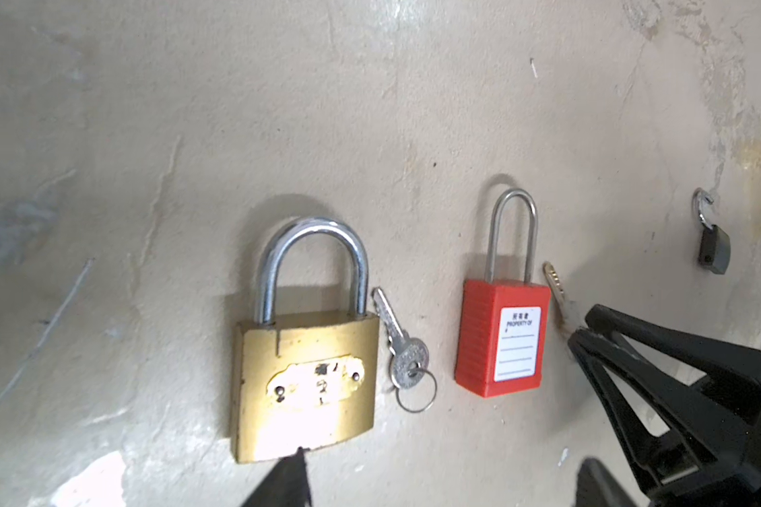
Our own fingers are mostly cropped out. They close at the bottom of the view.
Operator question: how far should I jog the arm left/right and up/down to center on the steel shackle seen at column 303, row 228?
Left: 4.3 cm; up: 2.2 cm.
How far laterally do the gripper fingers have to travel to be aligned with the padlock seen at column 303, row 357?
Left: 4.3 cm.
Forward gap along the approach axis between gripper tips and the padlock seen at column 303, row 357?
5.1 cm.
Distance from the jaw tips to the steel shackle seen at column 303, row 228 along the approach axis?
7.0 cm.
